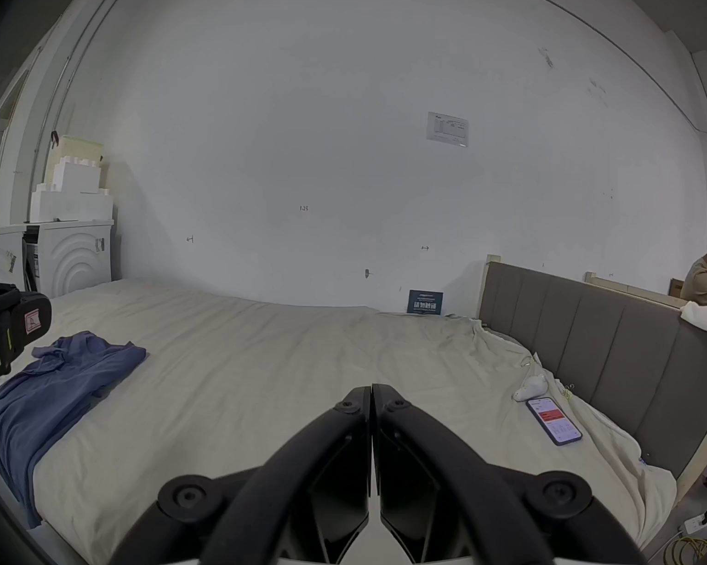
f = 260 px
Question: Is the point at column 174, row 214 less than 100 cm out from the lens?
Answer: no

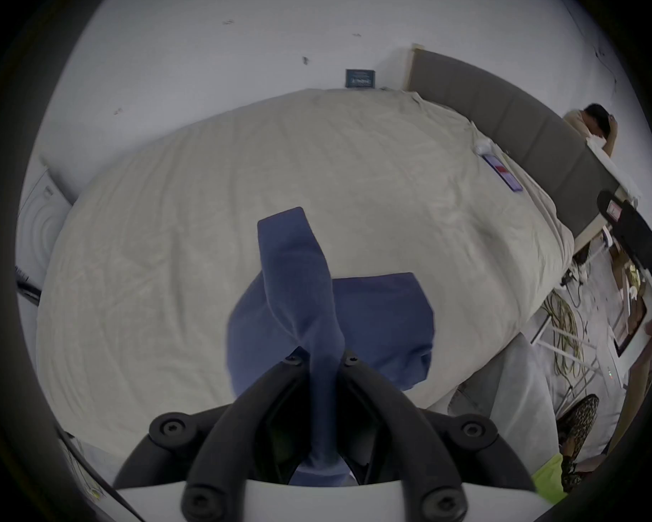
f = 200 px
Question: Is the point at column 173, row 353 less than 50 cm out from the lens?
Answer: yes

